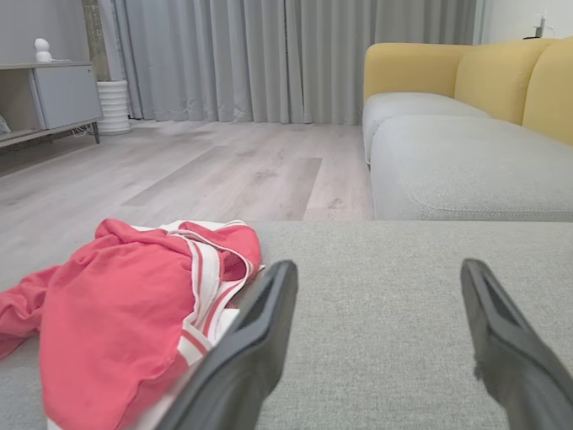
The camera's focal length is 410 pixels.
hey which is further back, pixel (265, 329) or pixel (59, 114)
pixel (59, 114)

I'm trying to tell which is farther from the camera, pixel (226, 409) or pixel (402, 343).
pixel (402, 343)

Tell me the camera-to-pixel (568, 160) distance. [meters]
0.826 m

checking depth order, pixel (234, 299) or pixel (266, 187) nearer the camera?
pixel (234, 299)

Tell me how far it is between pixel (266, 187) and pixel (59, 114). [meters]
1.407 m

